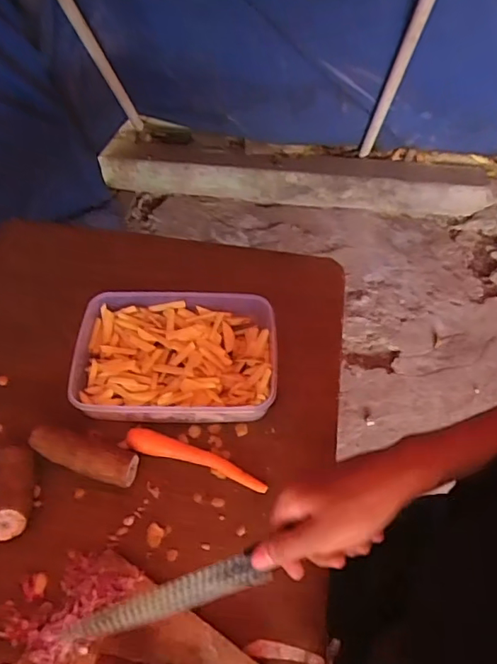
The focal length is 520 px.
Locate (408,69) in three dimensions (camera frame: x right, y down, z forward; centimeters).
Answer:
(50.2, -82.1, 165.7)

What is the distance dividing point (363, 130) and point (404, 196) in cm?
30.5

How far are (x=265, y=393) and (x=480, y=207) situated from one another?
181.8cm

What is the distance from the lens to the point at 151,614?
1.416 feet

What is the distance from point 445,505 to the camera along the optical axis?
0.343m

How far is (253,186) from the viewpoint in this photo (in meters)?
2.166

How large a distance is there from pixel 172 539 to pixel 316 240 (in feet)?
5.359

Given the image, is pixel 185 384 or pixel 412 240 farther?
pixel 412 240

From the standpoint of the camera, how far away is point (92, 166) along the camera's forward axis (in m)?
1.826

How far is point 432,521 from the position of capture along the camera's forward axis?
0.346m

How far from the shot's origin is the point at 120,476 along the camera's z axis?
0.624 m

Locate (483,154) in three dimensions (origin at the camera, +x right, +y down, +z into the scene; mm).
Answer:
(921, -695, 2075)

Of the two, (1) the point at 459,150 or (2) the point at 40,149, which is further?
(1) the point at 459,150

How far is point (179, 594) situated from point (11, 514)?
10.47 inches

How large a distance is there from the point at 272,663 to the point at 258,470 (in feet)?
0.677

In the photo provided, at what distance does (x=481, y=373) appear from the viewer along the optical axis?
164.1 centimetres

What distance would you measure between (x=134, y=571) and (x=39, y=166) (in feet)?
4.544

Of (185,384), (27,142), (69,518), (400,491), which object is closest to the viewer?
(400,491)

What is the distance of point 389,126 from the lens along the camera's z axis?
1.969 m

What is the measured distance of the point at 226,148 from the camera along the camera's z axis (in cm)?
220.7

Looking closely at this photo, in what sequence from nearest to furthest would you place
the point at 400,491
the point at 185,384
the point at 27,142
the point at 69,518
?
the point at 400,491
the point at 69,518
the point at 185,384
the point at 27,142

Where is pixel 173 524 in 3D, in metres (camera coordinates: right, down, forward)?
(-0.090, 0.229, 0.622)

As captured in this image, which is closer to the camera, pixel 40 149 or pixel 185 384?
pixel 185 384
